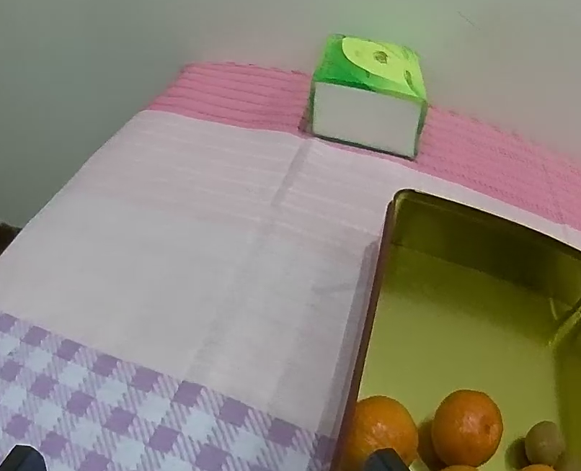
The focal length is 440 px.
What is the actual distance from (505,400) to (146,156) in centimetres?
31.6

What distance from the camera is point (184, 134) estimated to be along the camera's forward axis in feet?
1.24

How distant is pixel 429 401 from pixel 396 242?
0.11 metres

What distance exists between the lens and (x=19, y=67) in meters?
0.56

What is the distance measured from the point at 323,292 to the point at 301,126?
0.19m

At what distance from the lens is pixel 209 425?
0.637 ft

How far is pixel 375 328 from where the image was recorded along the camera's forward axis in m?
0.25

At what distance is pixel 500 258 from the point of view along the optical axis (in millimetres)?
277

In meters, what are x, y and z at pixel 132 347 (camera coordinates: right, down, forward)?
(-0.085, 0.059, 0.221)

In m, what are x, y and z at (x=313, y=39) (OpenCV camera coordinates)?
(0.034, -0.218, 0.457)

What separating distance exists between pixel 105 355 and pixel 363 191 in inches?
8.68

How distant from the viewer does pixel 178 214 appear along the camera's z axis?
0.30 metres

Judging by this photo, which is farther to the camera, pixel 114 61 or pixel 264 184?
pixel 114 61

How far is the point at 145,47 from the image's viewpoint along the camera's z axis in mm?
509

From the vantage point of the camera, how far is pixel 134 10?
1.554 feet

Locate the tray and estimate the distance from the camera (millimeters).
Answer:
(453, 332), 251 millimeters

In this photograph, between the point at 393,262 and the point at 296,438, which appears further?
the point at 393,262

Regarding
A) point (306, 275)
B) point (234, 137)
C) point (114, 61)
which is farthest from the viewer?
point (114, 61)
